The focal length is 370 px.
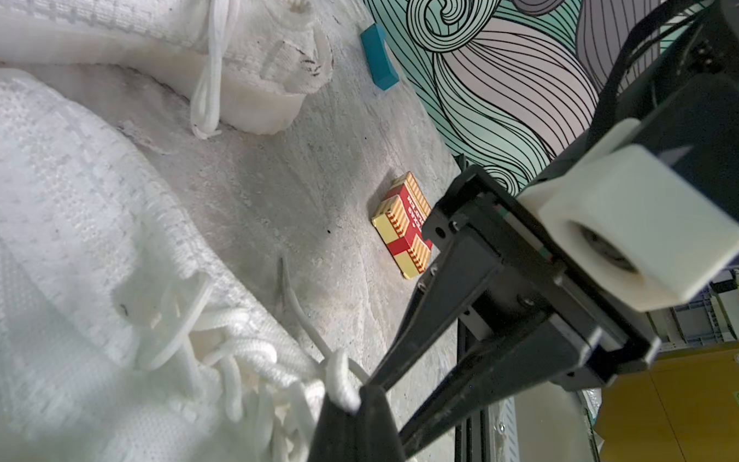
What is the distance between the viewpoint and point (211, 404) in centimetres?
11.9

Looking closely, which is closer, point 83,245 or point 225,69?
point 83,245

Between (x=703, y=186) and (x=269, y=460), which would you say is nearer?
(x=703, y=186)

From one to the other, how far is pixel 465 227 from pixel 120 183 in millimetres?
140

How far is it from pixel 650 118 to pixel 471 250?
3.21 inches

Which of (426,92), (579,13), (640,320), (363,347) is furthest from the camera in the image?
(426,92)

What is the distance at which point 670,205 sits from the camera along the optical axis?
91 mm

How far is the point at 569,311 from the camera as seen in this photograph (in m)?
0.15

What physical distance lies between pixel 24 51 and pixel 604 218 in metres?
0.20

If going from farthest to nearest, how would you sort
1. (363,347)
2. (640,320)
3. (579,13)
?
1. (579,13)
2. (363,347)
3. (640,320)

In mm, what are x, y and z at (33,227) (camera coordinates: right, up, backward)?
(-99, 1, -104)

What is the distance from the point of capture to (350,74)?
404 millimetres

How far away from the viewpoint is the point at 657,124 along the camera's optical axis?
95 mm

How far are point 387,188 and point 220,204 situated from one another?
0.21 m

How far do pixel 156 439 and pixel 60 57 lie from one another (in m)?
0.14

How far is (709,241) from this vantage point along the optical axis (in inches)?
3.46

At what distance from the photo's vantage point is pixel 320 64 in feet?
0.67

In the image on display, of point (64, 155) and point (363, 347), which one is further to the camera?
point (363, 347)

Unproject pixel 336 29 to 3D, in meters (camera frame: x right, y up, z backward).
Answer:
(-0.040, 0.224, -0.416)

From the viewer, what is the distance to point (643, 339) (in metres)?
0.16

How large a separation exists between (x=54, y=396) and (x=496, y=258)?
156mm

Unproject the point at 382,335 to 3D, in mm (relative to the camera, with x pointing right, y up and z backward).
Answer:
(9, -75, -293)

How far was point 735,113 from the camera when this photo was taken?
90 millimetres
